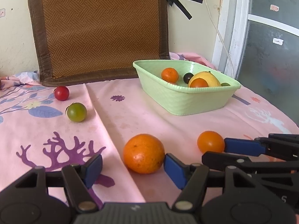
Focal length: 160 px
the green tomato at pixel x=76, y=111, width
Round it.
3 centimetres

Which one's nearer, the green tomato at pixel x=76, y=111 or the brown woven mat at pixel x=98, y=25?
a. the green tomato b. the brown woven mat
a.

